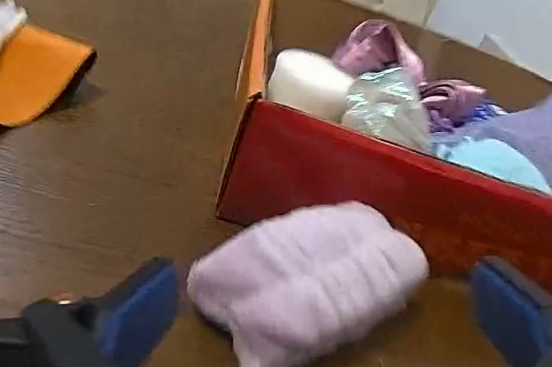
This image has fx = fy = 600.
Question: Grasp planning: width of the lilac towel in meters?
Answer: That'd be about 0.059 m.

